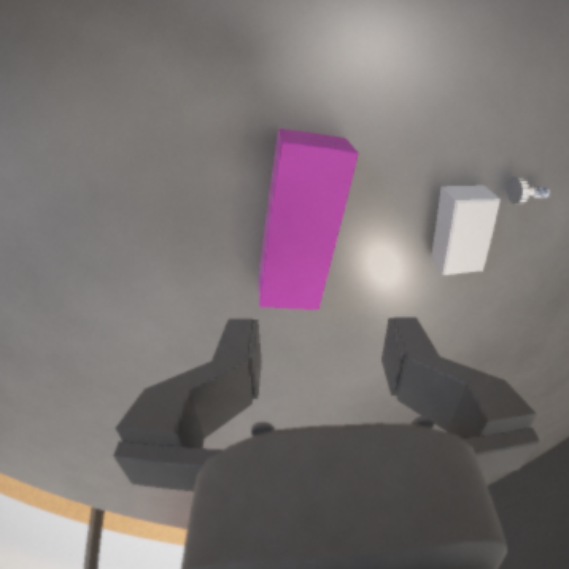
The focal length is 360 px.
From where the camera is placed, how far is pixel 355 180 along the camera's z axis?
207 mm

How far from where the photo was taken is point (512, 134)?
187 millimetres

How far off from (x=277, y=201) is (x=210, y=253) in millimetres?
72

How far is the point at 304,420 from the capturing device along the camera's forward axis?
1.208ft

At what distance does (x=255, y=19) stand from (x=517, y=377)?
444 millimetres

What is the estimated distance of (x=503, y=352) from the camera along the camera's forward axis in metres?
0.327

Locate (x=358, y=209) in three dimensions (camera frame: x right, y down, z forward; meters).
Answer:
(0.046, -0.048, 0.219)

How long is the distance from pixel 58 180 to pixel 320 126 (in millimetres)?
162

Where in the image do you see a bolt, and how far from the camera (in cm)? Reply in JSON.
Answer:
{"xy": [522, 191], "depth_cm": 19.5}

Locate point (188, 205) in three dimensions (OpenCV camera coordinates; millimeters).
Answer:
(-58, -48, 210)

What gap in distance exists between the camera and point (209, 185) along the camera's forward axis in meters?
0.203

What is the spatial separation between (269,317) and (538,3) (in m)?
0.290

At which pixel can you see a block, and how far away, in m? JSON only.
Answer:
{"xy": [304, 216], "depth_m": 0.187}

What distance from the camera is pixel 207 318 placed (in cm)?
26.7

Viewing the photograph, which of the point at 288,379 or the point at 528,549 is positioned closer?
the point at 288,379

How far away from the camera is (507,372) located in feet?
1.161

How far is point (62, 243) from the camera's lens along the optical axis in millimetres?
216
